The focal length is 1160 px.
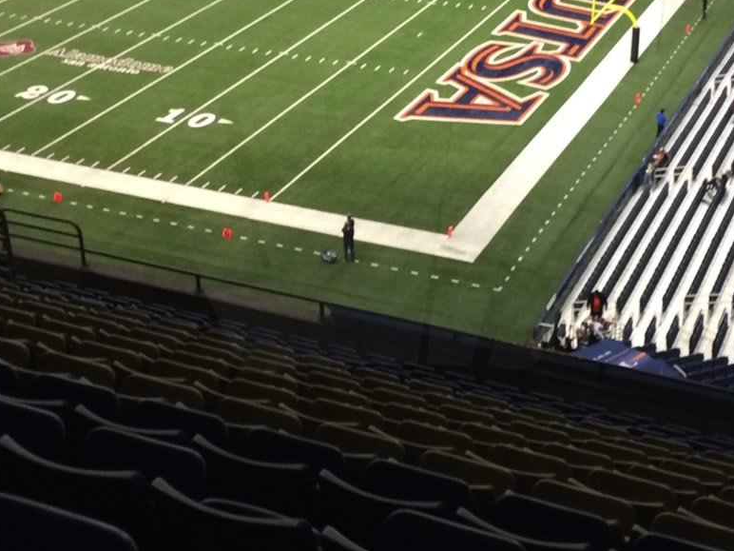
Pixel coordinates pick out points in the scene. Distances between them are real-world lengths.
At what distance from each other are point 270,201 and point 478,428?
13.9 m

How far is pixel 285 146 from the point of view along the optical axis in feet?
83.1

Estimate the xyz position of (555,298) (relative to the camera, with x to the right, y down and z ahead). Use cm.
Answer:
(324, 38, 1986)

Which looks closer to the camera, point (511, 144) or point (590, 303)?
point (590, 303)

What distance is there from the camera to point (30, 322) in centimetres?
1126

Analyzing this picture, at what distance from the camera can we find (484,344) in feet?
47.2

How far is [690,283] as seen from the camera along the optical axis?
19.7 metres

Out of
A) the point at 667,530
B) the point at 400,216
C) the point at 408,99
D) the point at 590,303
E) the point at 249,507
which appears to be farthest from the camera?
the point at 408,99

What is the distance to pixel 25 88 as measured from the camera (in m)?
28.4

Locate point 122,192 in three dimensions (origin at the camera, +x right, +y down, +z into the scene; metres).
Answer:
(-4.96, -1.69, 23.48)

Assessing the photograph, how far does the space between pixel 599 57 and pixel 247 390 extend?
22.6 m

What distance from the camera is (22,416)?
600cm

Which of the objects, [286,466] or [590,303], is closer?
[286,466]

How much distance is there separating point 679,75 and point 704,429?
17499 mm

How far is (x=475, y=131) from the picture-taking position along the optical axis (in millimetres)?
26014

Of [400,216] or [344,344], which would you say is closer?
[344,344]

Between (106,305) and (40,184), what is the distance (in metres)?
9.69

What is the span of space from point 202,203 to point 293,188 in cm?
186

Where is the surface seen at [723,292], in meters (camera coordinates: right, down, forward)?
(5.89, 0.28, 19.07)

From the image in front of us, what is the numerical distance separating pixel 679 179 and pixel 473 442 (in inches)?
612

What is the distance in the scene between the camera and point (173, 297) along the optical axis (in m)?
15.8

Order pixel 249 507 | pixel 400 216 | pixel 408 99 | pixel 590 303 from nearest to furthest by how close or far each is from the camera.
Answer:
pixel 249 507 < pixel 590 303 < pixel 400 216 < pixel 408 99

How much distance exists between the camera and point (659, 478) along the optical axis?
9.01m
